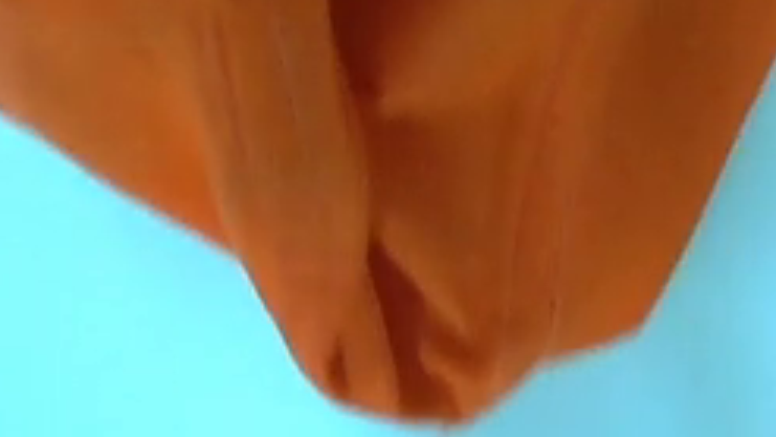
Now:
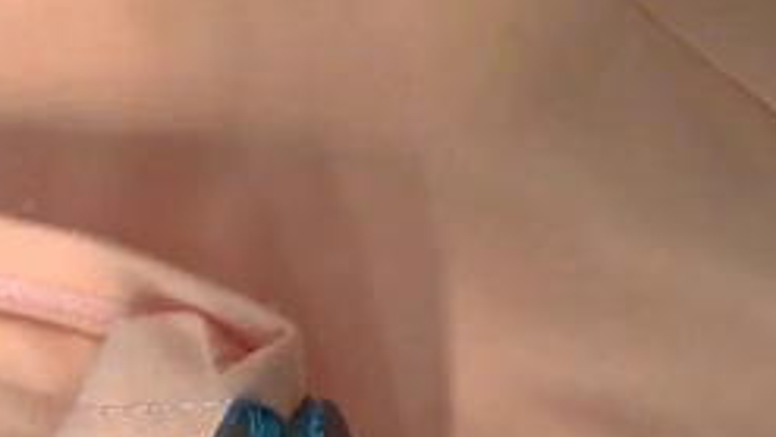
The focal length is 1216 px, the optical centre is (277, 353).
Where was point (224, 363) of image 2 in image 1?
out of view
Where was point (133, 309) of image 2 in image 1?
out of view
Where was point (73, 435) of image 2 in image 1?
out of view
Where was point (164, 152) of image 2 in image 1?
out of view
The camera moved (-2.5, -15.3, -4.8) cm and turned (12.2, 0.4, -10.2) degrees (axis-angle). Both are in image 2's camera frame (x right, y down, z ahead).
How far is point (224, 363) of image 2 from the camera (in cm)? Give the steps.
Same point in image 1: out of view, so can't triangulate
Depth by eye ≈ 18.9 cm
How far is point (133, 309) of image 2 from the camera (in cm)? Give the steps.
Same point in image 1: out of view, so can't triangulate
Depth by eye ≈ 19.5 cm
